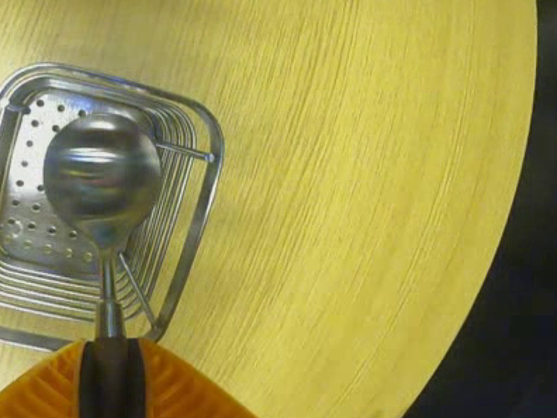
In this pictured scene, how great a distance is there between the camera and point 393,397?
0.364 metres

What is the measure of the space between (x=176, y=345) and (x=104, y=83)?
0.181 metres

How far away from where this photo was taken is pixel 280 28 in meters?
0.253

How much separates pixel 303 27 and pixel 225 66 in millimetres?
60

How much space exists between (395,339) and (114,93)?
0.289 m

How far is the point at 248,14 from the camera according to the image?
0.795ft

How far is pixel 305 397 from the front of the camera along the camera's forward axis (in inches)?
12.84

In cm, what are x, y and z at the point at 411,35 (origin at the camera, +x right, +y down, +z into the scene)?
(10.3, -13.1, 29.8)

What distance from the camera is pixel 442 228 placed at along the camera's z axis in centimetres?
34.2

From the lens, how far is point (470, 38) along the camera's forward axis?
0.326 m

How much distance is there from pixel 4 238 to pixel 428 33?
317 mm

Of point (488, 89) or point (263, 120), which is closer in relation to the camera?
point (263, 120)

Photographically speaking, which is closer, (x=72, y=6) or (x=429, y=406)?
(x=72, y=6)

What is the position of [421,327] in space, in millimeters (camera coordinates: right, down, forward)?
(123, 108, 355)

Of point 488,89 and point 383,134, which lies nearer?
point 383,134

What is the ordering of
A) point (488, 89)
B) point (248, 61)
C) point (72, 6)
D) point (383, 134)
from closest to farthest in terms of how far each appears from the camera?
point (72, 6)
point (248, 61)
point (383, 134)
point (488, 89)

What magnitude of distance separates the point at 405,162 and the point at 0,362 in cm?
29.8

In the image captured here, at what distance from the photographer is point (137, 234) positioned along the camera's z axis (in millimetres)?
236

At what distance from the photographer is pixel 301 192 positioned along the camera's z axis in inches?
11.03

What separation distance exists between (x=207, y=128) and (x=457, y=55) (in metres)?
0.215

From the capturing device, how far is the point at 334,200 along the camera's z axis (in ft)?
0.959

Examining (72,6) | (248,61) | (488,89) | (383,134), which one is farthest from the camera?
(488,89)

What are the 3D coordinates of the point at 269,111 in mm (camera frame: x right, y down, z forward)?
(-4, -63, 259)
